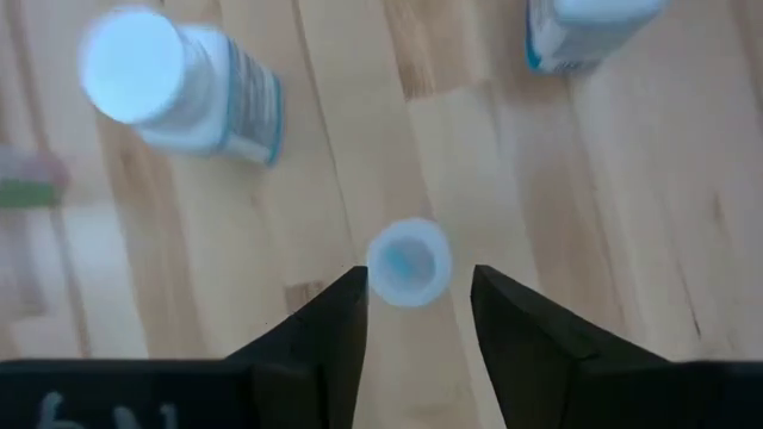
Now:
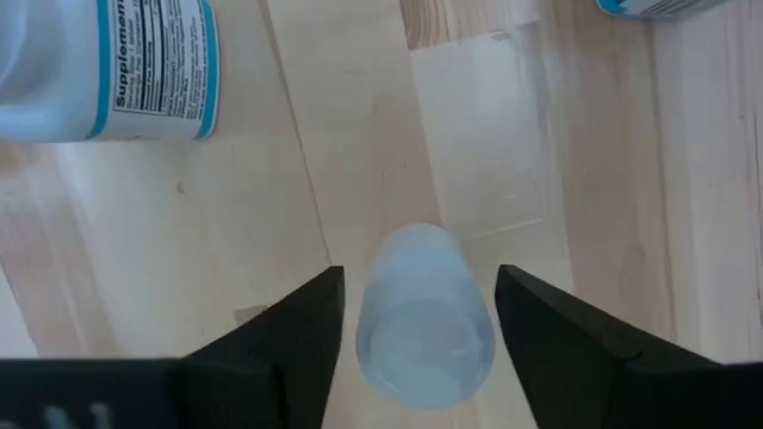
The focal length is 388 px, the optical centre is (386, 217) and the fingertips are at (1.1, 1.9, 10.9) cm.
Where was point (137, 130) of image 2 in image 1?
[241, 151]
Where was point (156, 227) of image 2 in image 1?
[234, 225]
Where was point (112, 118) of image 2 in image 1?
[230, 140]
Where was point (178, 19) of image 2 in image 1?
[263, 88]
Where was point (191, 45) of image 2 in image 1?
[269, 104]
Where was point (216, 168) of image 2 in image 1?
[277, 184]
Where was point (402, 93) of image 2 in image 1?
[402, 129]
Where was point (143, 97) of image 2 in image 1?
[245, 130]
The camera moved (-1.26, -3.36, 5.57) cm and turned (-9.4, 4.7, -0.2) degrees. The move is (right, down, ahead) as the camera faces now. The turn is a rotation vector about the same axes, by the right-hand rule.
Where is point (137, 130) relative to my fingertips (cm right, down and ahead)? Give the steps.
In image 1: (241, 151)
Lens distortion: small
With the camera's turn undone = (241, 151) rotated by (9.4, -4.7, 0.2) degrees = (196, 79)
Disparity in x = 196 − 137 = 59 px
Pixels from centre = 196 − 386 = -190 px
Depth = (focal length × move right − pixels from centre × move ahead) ÷ disparity = (388 × (-1.26) − (-190) × 5.57) ÷ 59 = (-488.88 − (-1058.3)) ÷ 59 = 569.42 ÷ 59 = 9.7 cm
Right of the camera = (x − centre x) × depth ÷ focal length = (137 − 386) × 9.7 ÷ 388 = -6.2 cm
Down from the camera = (y − centre y) × depth ÷ focal length = (130 − 217) × 9.7 ÷ 388 = -2.2 cm
Offset = (right, down, depth) − fingertips = (-6.2, -2.2, 9.7) − (1.1, 1.9, 10.9) = (-7.3, -4.1, -1.2) cm
Would closing now pinch that exact spot? no
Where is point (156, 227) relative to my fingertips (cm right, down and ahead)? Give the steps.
In image 1: (234, 225)
Lens distortion: small
With the camera's turn undone = (234, 225) rotated by (9.4, -4.7, 0.2) degrees = (194, 159)
Disparity in y = 159 − 227 = -68 px
Pixels from centre = 159 − 217 = -58 px
Depth = (focal length × move down − pixels from centre × move ahead) ÷ disparity = (388 × (-3.36) − (-58) × 5.57) ÷ (-68) = (-1303.68 − (-323.06)) ÷ (-68) = -980.62 ÷ (-68) = 14.4 cm
Right of the camera = (x − centre x) × depth ÷ focal length = (156 − 386) × 14.4 ÷ 388 = -8.5 cm
Down from the camera = (y − centre y) × depth ÷ focal length = (227 − 217) × 14.4 ÷ 388 = 0.4 cm
Offset = (right, down, depth) − fingertips = (-8.5, 0.4, 14.4) − (1.1, 1.9, 10.9) = (-9.6, -1.5, 3.5) cm
Would closing now pinch that exact spot? no
